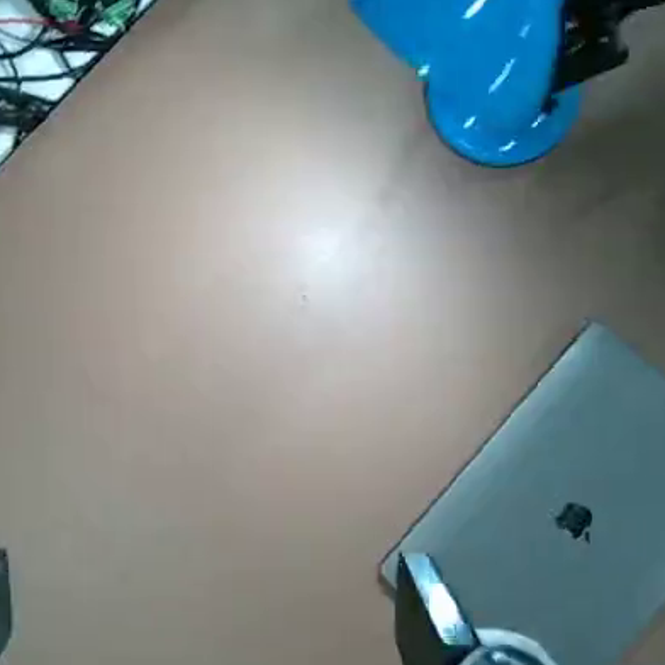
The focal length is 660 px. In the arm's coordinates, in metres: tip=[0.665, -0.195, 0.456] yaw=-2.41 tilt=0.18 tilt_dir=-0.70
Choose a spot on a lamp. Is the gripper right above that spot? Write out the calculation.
Lamp: pixel (494, 51)
Going straight down, the gripper lands at: (254, 430)
Gap right in the image ≈ 0.119 m
Gap up in the image ≈ 0.194 m
Image right, in the arm's axes = (cos(yaw), sin(yaw)) = (cos(-2.41), sin(-2.41)) = (-0.744, -0.668)
Image up, in the arm's axes = (-sin(yaw), cos(yaw)) = (0.668, -0.744)
Move = gap right · image right + gap up · image up = 0.119 · (-0.744, -0.668) + 0.194 · (0.668, -0.744) = (0.041, -0.224) m
New position = tip + move = (0.665, -0.195) + (0.041, -0.224) = (0.706, -0.419) m
Length of the move = √(0.041² + (-0.224)²) = 0.228 m
Lined up (within 0.02 m)? 0.228 ≥ 0.02, so no
